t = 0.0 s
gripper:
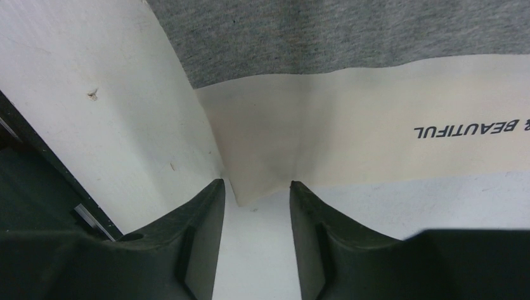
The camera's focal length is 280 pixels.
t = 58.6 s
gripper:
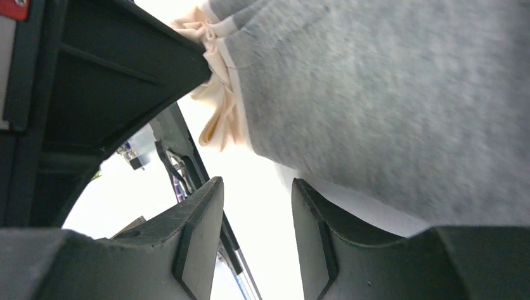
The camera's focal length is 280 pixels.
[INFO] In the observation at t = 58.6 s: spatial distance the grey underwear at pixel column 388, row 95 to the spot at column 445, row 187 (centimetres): 3
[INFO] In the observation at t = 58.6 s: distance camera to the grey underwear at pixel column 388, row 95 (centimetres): 9
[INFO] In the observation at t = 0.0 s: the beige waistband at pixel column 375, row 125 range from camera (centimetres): 13
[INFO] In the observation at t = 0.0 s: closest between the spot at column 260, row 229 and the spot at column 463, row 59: spot at column 463, row 59
